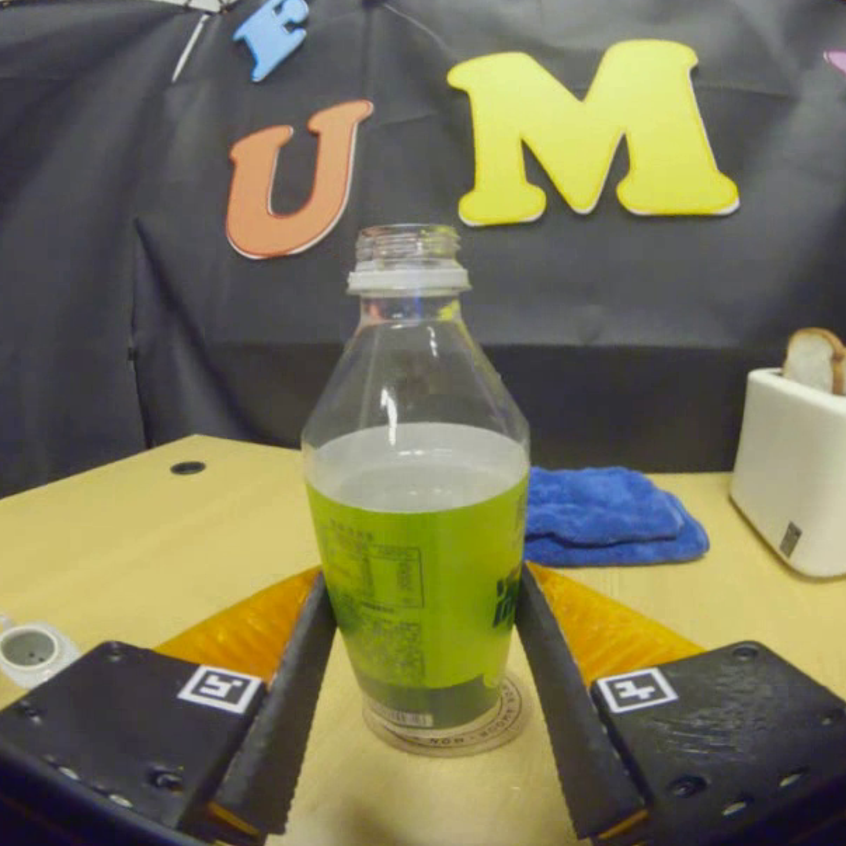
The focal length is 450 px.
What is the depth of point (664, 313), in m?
0.441
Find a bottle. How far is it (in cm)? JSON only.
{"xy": [413, 428], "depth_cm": 9.8}
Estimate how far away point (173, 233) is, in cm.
84.7
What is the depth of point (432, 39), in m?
0.547
